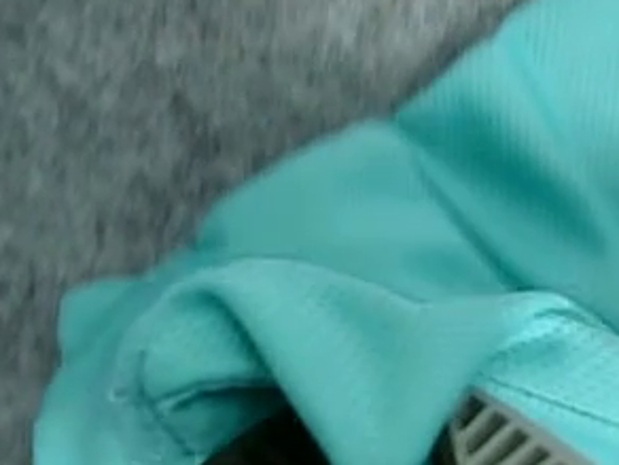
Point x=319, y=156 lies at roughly 16.4 cm from the camera.
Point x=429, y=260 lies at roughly 16.0 cm from the camera.
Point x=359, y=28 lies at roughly 16.8 cm from the camera.
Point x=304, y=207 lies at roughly 16.0 cm from the camera.
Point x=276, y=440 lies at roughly 11.3 cm from the camera.
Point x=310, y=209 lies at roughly 16.0 cm from the camera.
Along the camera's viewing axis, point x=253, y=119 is 17.2 cm out.
